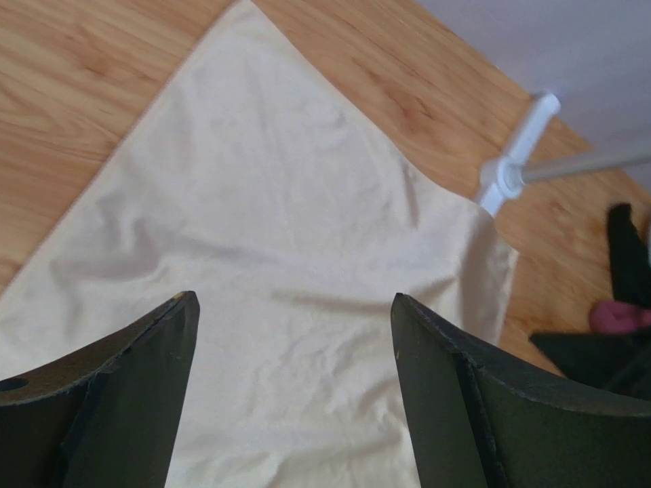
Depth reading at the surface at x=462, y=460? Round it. 9 centimeters.
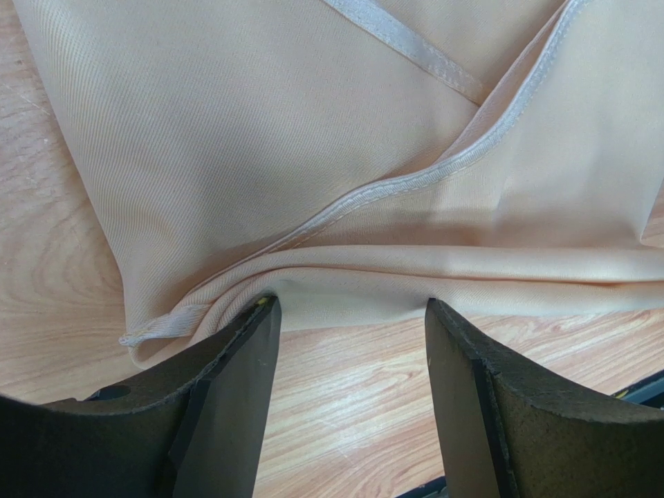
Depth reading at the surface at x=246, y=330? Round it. 11 centimeters.
